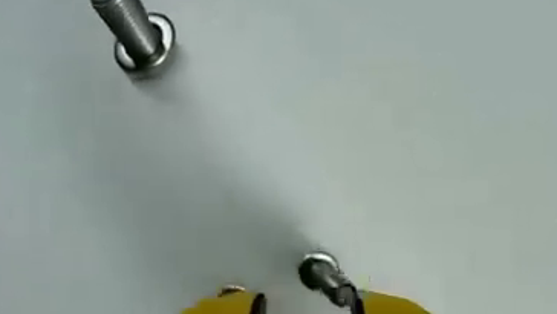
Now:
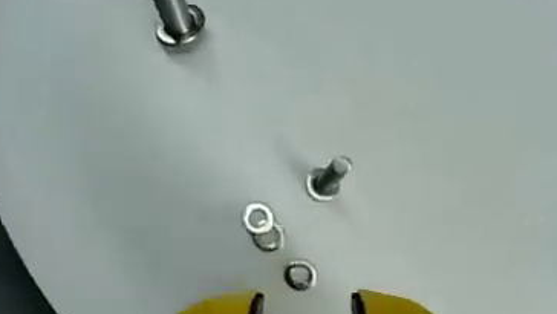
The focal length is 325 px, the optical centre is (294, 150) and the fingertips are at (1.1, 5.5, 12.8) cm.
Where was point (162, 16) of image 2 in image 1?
[117, 34]
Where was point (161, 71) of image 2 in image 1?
[126, 98]
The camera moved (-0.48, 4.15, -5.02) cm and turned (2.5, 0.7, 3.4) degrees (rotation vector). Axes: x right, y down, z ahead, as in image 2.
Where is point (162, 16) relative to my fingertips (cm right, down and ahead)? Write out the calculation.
Same point in image 1: (117, 34)
Lens distortion: too large to triangulate
Depth ≈ 18.3 cm
Right of the camera ≈ -8.5 cm
Down from the camera ≈ -8.6 cm
Offset = (right, down, depth) − fingertips = (-8.5, -8.6, 18.3) − (1.1, 5.5, 12.8) = (-9.6, -14.1, 5.5) cm
Between the fingers? no
